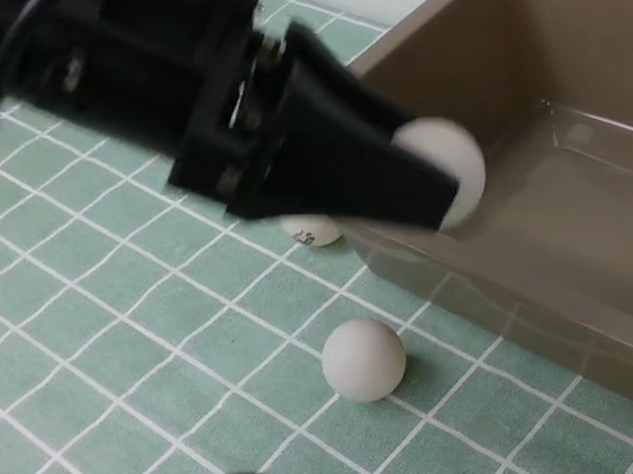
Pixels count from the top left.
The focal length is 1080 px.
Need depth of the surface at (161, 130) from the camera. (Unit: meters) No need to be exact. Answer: Approximately 0.34 meters.
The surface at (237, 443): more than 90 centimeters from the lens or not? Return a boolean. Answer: False
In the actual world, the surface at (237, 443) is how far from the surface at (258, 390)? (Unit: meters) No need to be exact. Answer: Approximately 0.03 meters.
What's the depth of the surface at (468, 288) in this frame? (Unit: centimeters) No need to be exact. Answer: Approximately 49 centimeters.
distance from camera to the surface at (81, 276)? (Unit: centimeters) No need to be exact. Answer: Approximately 65 centimeters.
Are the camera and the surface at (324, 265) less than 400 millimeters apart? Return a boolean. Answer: False
